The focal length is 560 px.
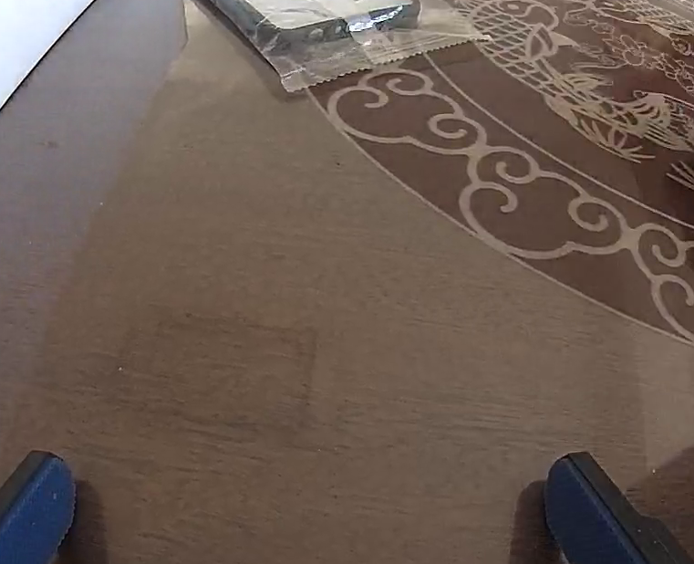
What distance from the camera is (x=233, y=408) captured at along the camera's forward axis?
12.3 centimetres

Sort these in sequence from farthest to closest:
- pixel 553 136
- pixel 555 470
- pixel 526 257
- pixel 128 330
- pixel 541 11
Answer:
pixel 541 11
pixel 553 136
pixel 526 257
pixel 128 330
pixel 555 470

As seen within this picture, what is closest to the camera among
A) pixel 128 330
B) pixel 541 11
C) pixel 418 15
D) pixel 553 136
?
pixel 128 330

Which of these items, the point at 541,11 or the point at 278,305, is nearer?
the point at 278,305

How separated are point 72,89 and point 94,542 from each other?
175 mm

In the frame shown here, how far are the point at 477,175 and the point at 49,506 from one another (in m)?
0.15

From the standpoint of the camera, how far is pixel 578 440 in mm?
123

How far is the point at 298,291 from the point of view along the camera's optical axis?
14.4 centimetres

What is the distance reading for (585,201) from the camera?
6.76 inches

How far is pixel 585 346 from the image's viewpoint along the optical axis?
139 millimetres

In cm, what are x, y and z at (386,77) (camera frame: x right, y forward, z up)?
(1.6, 20.6, 7.8)

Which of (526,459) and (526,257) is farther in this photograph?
(526,257)

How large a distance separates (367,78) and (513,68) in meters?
0.07

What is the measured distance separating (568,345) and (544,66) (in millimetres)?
141

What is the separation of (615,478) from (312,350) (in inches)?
3.15

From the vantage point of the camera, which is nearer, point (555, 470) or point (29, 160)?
point (555, 470)

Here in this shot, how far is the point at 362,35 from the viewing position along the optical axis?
21.9cm

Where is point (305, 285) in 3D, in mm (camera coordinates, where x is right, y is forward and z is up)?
(-11, 145, -1)

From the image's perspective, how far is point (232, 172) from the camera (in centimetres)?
17.0

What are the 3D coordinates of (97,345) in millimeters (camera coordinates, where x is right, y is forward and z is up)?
(-62, 131, -16)

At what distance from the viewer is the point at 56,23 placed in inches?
8.60

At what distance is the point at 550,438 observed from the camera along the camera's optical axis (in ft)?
0.40

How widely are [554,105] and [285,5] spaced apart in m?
0.12
